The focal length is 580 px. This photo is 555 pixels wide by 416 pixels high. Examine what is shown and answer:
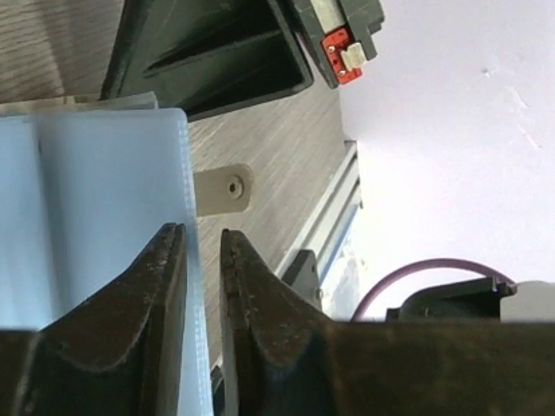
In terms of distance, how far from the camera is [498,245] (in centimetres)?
63.5

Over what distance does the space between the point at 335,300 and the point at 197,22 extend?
392 mm

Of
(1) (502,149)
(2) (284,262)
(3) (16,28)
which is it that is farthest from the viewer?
(1) (502,149)

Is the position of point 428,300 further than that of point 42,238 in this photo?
Yes

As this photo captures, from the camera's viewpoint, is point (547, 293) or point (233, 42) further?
point (547, 293)

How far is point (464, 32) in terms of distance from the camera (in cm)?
54.0

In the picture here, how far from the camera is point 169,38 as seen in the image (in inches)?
6.96

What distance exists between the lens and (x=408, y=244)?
2.184 ft

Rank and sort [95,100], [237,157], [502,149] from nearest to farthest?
[95,100]
[237,157]
[502,149]

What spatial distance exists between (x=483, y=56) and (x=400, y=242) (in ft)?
0.726

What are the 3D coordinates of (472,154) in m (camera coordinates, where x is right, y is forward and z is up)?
(0.192, 0.597, 0.054)

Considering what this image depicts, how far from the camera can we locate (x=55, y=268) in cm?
15.4

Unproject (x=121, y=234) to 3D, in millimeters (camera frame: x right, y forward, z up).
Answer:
(-43, 154, -7)

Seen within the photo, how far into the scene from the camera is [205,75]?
7.46 inches

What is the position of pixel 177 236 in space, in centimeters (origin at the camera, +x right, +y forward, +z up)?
(-2.4, 13.5, -0.7)

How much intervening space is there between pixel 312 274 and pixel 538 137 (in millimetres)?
275

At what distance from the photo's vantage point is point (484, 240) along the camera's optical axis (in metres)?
0.636

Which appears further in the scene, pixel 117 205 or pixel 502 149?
pixel 502 149

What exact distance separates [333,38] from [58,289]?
106mm

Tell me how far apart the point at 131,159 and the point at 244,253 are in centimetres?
4.9

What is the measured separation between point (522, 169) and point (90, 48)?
0.491 metres

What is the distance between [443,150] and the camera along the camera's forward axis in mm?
604

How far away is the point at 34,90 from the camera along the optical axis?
18.0 centimetres
